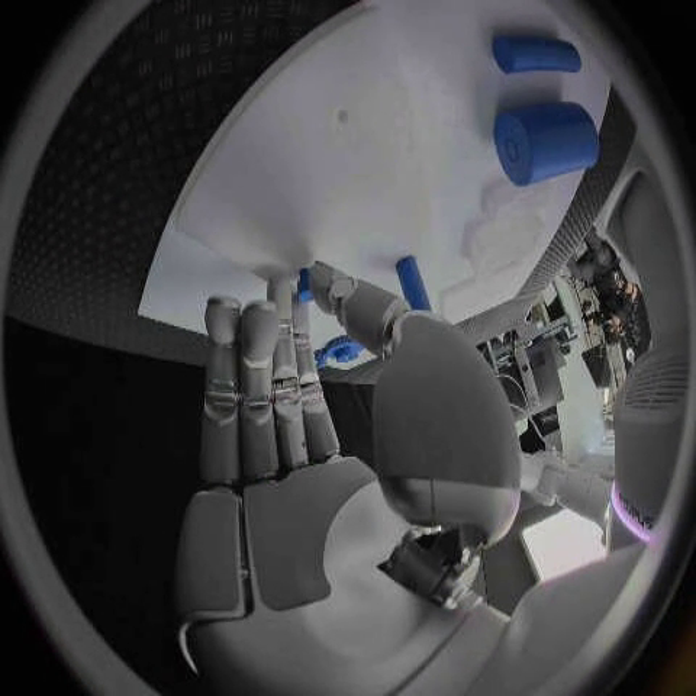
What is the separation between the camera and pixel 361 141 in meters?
0.068

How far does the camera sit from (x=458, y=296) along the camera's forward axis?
0.221 meters

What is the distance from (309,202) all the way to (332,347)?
0.191m

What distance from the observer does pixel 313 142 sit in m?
0.064

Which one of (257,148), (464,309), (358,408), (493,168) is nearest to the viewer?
(257,148)

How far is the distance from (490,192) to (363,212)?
94 mm

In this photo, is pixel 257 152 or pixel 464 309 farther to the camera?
pixel 464 309

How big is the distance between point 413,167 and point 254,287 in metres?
0.126

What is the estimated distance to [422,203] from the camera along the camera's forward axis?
0.338 feet

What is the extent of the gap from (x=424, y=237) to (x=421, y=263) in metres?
0.029

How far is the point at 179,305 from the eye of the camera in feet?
0.416

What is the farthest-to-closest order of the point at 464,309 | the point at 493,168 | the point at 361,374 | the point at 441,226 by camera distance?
the point at 361,374 > the point at 464,309 > the point at 441,226 > the point at 493,168

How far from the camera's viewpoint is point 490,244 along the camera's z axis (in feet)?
0.473

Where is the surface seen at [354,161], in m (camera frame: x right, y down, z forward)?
(0.006, -0.069, 0.075)

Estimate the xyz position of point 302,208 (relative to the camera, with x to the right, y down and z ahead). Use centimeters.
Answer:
(-2.1, -5.7, 9.0)

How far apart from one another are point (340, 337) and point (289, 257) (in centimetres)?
15.4

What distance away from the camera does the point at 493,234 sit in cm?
13.2

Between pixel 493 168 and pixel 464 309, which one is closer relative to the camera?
pixel 493 168

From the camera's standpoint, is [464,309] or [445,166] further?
[464,309]

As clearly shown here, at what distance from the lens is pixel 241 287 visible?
0.135 m

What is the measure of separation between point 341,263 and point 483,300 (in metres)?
0.260

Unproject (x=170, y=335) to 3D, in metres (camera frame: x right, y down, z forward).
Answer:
(-0.183, -0.010, 0.160)

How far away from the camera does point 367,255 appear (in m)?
0.136
